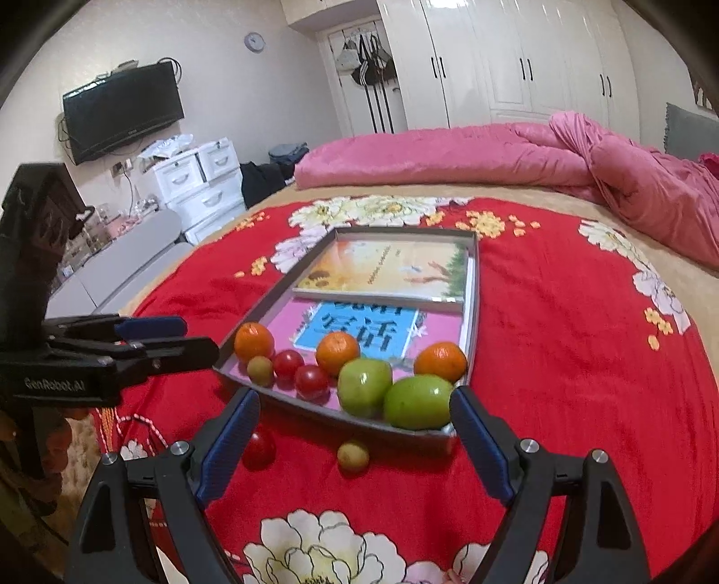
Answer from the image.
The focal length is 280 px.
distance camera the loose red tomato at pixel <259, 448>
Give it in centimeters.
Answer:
18.3 cm
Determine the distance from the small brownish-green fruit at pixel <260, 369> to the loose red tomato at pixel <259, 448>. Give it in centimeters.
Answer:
7.1 cm
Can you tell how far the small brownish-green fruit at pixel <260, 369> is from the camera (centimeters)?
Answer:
22.9 cm
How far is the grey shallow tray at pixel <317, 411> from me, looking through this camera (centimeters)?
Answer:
17.9 cm
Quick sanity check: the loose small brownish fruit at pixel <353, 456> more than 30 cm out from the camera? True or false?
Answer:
false
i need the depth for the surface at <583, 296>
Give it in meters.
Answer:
0.232 m
